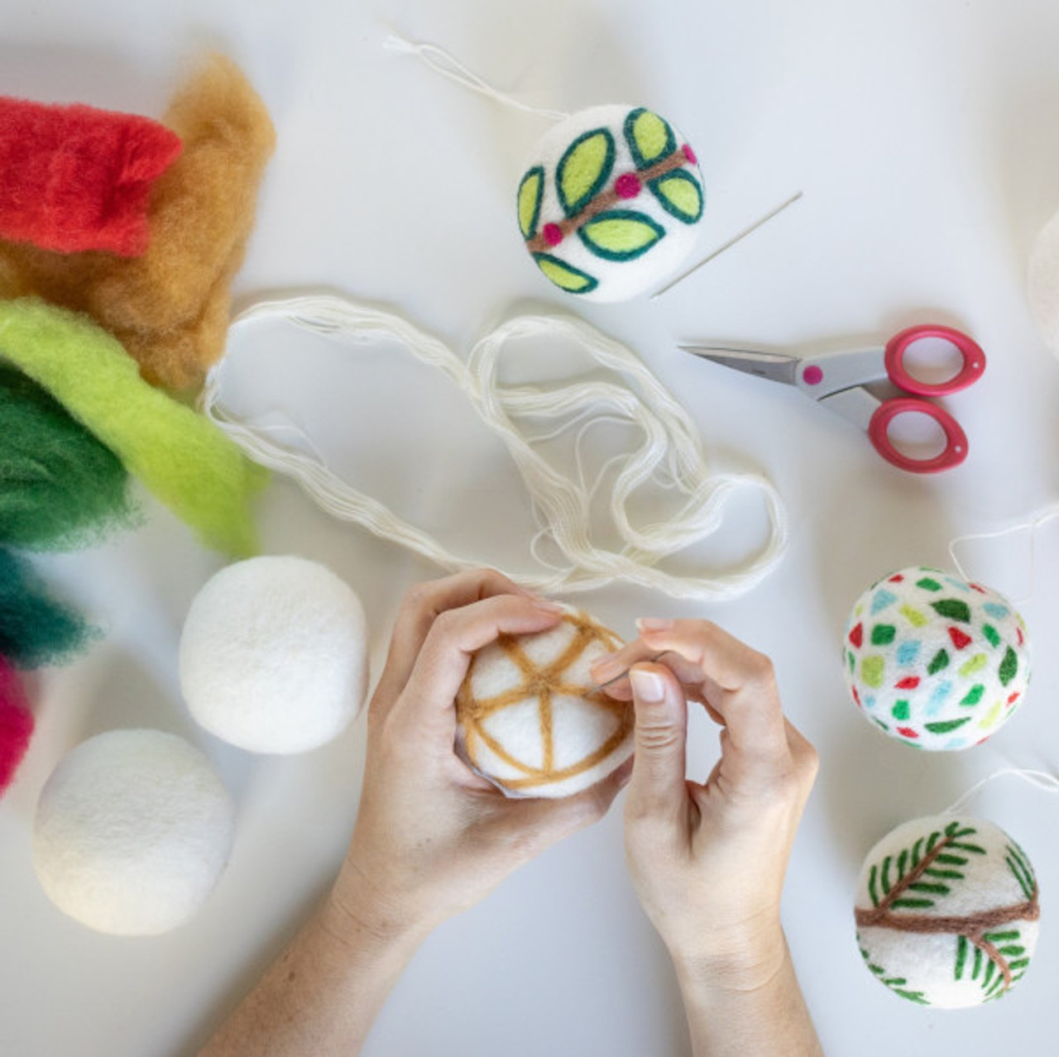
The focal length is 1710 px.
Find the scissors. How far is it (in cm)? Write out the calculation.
Position in the image: (862, 372)
Opposite edges: (680, 346), (966, 435)
Apparent span = √((966 - 680)² + (435 - 346)²) = 300 px
True span ≈ 10.7 cm
Distance = focal length × true span / apparent span = 1710 × 10.7 / 300 = 61.0 cm
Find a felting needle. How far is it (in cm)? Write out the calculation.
Position in the image: (729, 244)
Opposite edges: (650, 298), (801, 193)
Apparent span = √((801 - 650)² + (298 - 193)²) = 184 px
True span ≈ 6.7 cm
Distance = focal length × true span / apparent span = 1710 × 6.7 / 184 = 62.3 cm
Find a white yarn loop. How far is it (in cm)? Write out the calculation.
Position in the image: (543, 481)
Opposite edges: (216, 366), (783, 536)
Apparent span = √((783 - 216)² + (536 - 366)²) = 592 px
True span ≈ 21.2 cm
Distance = focal length × true span / apparent span = 1710 × 21.2 / 592 = 61.2 cm
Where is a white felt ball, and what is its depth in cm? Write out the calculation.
Position in the image: (132, 831)
Opposite edges: (90, 927), (174, 736)
Apparent span = √((174 - 90)² + (927 - 736)²) = 209 px
True span ≈ 6.9 cm
Distance = focal length × true span / apparent span = 1710 × 6.9 / 209 = 56.5 cm
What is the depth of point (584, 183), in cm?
56.5
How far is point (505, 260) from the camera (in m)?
0.623
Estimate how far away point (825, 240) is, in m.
0.623
